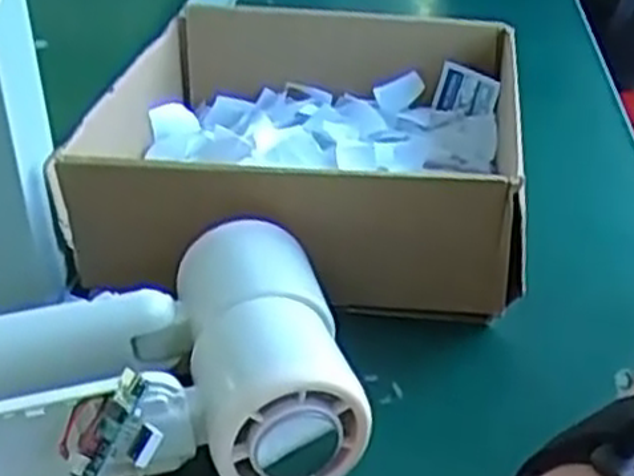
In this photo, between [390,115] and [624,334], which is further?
[390,115]

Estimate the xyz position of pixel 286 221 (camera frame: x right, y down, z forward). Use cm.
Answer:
(-1.3, -0.7, 41.6)

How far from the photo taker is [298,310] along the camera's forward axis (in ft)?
1.189

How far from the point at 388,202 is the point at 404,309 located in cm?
5.6

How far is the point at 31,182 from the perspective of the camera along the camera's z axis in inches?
16.18

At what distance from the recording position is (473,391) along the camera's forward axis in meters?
0.401

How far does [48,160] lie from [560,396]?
0.796 ft

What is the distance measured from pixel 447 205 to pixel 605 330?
10.0 cm

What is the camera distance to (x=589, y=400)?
40.3 centimetres

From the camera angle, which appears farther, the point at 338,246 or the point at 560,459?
the point at 338,246

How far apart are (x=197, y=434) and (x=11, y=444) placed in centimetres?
6.2

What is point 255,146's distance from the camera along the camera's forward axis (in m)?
0.487

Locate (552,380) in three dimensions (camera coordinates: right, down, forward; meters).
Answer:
(0.102, 0.062, 0.407)

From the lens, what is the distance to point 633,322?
0.438m

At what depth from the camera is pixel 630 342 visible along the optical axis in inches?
16.88

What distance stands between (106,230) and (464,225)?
0.522ft

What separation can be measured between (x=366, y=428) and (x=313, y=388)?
2.8cm

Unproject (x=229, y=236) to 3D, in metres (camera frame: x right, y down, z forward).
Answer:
(-0.036, -0.001, 0.399)

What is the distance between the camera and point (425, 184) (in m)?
0.396

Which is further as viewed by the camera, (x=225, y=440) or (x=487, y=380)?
(x=487, y=380)

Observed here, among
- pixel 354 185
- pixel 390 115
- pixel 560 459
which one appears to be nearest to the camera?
pixel 560 459

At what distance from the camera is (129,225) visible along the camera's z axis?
0.430m

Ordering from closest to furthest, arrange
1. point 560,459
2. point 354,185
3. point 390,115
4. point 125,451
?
point 560,459 < point 125,451 < point 354,185 < point 390,115
